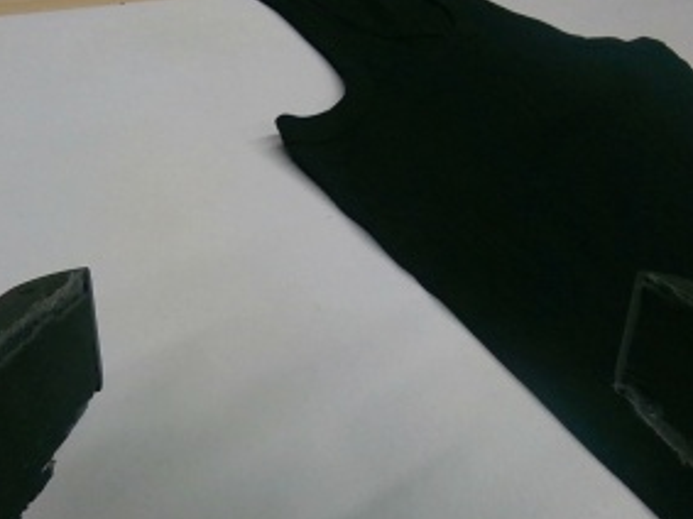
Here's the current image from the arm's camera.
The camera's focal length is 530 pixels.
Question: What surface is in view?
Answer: A plain white, flat surface fills most of the background.

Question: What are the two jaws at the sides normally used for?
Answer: They are used for gripping and picking things up.

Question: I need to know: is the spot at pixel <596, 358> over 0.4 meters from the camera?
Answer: no

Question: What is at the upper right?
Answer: A black garment, like a tank top

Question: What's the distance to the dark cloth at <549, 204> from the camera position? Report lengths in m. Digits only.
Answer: 0.273

